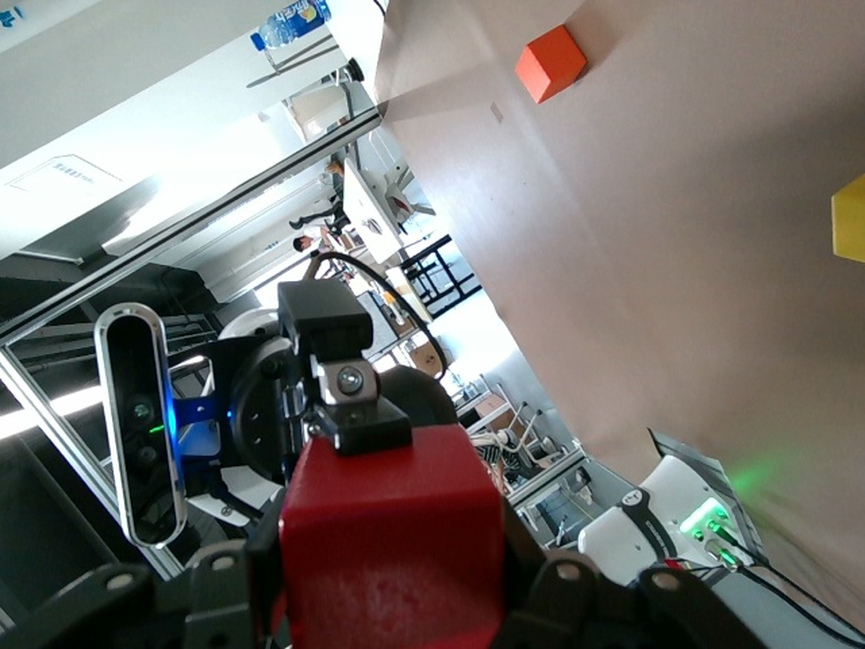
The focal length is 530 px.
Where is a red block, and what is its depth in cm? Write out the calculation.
Pixel: (550, 64)
Opposite edges: (534, 41), (565, 87)
Span in the image = √((565 - 534)² + (87 - 41)²) = 55 px
True span ≈ 5.8 cm
Depth = focal length · true span / span in the image = 530 · 5.8 / 55 = 55.9 cm
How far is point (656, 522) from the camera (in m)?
0.846
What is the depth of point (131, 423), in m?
0.240
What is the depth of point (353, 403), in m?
0.168
